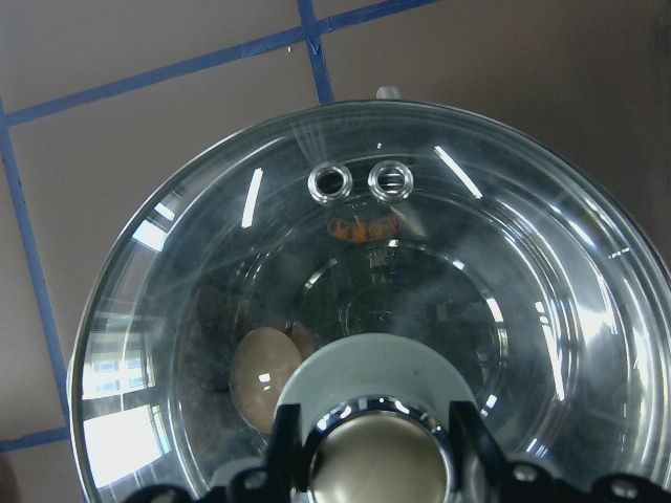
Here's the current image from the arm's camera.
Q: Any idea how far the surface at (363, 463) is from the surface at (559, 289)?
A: The estimated distance from the surface at (559, 289) to the surface at (363, 463) is 5.6 inches.
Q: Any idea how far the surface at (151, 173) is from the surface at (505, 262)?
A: The estimated distance from the surface at (505, 262) to the surface at (151, 173) is 9.9 inches.
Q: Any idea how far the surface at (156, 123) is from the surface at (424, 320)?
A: The estimated distance from the surface at (424, 320) to the surface at (156, 123) is 9.2 inches.
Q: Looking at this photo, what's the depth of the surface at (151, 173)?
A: The surface at (151, 173) lies at roughly 13.8 inches from the camera.
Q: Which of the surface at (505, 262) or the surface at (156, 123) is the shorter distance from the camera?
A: Between the surface at (505, 262) and the surface at (156, 123), the one that comes first in depth is the surface at (505, 262).
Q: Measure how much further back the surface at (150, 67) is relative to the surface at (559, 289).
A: The surface at (150, 67) sits deeper in the scene than the surface at (559, 289), by 4.4 inches.
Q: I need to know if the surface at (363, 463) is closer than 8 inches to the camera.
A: Yes
